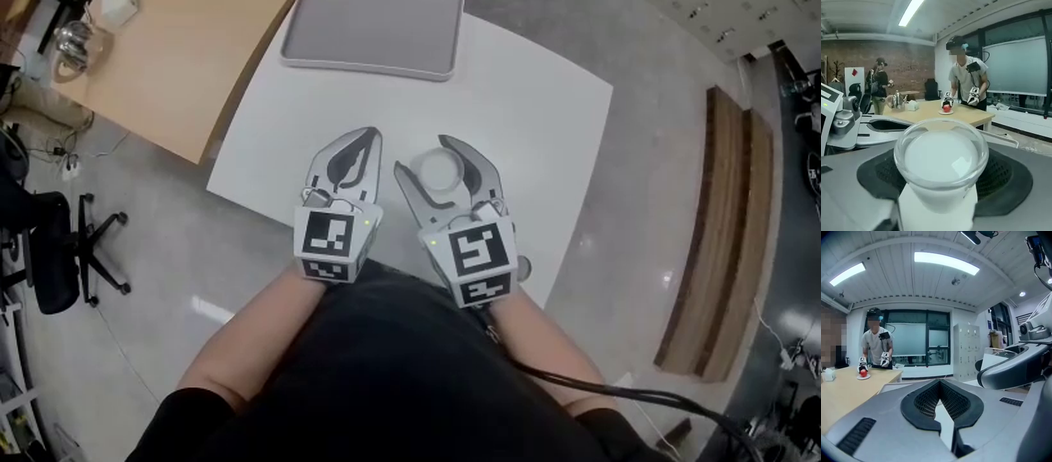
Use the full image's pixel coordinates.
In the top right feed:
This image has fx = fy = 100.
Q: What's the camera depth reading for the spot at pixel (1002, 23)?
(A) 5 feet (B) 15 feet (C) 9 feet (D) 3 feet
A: A
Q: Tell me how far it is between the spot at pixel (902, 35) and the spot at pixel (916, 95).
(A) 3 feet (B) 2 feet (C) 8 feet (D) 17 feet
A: C
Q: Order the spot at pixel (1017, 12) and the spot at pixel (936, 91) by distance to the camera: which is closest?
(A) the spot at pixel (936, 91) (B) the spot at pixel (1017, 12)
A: B
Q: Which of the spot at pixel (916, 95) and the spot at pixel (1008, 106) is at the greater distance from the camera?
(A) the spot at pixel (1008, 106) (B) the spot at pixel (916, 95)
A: B
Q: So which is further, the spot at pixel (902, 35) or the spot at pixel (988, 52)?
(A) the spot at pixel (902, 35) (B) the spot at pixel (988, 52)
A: A
